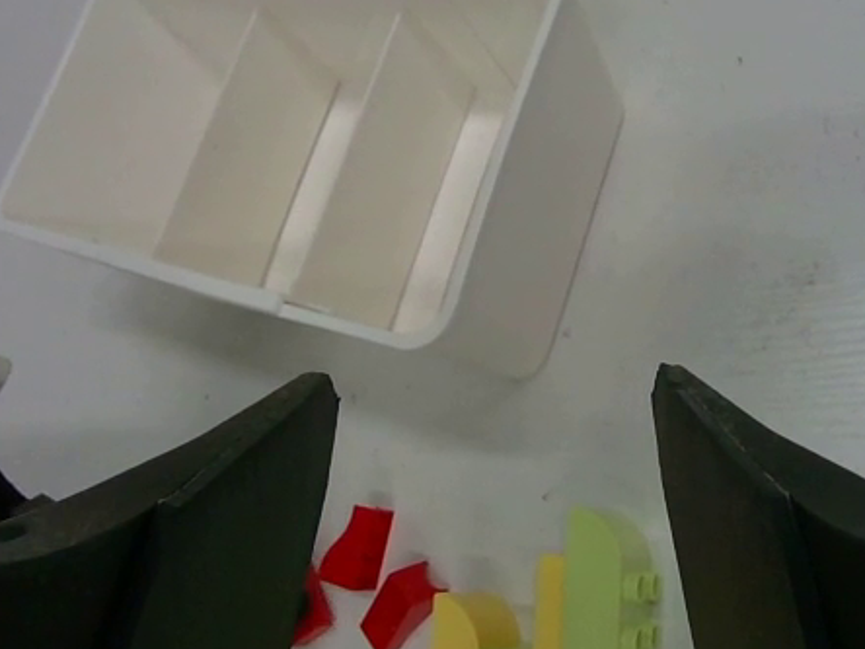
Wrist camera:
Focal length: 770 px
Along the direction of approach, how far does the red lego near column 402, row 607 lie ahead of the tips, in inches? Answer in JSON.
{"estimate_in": 0.4}

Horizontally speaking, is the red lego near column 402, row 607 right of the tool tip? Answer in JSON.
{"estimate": false}

